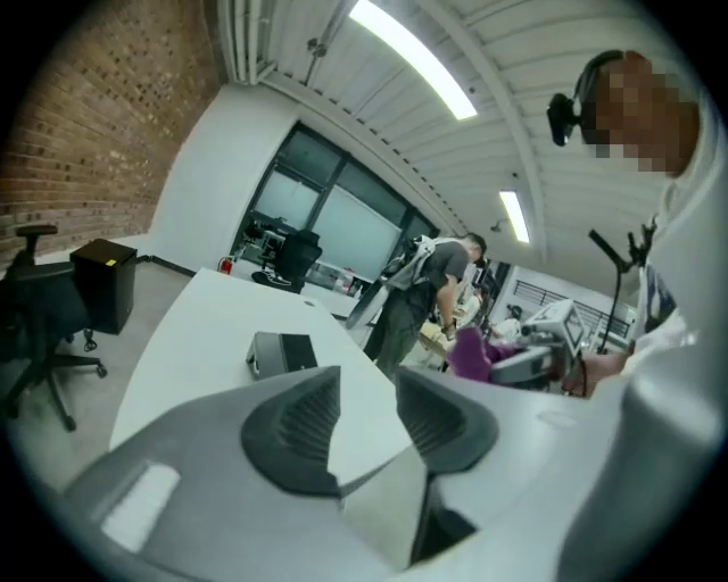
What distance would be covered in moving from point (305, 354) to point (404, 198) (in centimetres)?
331.3

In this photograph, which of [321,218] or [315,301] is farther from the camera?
[321,218]

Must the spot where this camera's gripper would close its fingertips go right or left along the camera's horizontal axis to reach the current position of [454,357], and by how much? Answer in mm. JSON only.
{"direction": "right", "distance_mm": 91}

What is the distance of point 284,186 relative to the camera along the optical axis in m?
2.07

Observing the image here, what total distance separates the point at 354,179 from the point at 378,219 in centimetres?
80.4

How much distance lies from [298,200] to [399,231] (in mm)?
1887

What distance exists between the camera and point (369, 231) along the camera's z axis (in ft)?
9.52

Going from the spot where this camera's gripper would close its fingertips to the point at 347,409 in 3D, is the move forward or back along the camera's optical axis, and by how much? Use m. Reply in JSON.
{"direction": "forward", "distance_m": 0.202}

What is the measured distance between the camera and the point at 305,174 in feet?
6.97

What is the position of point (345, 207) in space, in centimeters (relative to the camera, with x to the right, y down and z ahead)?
(-30.9, -123.1, 258.3)

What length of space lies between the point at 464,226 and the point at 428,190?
4.264 feet

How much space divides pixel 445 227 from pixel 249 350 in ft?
12.82

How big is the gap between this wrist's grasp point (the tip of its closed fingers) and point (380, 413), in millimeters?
334

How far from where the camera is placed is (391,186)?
9.163 feet

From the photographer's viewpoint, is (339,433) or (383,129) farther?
(383,129)

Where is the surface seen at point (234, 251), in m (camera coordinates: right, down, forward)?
(-1.735, -0.441, 1.958)

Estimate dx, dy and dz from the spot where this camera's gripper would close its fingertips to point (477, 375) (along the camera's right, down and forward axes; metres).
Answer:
(0.119, 0.050, 0.051)

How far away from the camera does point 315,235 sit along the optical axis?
2059mm

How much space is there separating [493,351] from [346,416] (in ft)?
0.95

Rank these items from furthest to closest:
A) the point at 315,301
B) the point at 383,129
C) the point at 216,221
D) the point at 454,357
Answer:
the point at 383,129
the point at 216,221
the point at 315,301
the point at 454,357

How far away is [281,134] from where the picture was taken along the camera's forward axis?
1.59 metres

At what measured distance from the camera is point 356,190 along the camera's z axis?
102.04 inches

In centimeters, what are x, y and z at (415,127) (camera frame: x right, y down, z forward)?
(61.1, -188.4, 158.4)

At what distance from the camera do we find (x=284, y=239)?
224.0cm

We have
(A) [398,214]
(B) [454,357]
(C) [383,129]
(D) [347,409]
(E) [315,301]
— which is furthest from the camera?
(A) [398,214]

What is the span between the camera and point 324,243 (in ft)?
8.55
